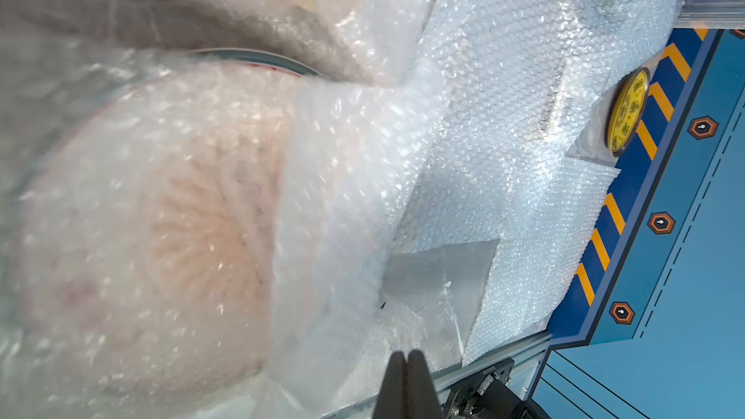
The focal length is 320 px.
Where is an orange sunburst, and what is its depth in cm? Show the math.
Location: (157, 226)
Edges: (128, 392), (173, 73)
Apparent size = sqrt((173 - 128)^2 + (392 - 73)^2) = 322 px
Actual size ≈ 16.3 cm
Distance = focal length * actual size / apparent size = 320 * 16.3 / 322 = 16.2 cm
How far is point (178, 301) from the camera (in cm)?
17.9
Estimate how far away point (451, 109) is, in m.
0.276
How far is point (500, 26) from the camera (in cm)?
28.4
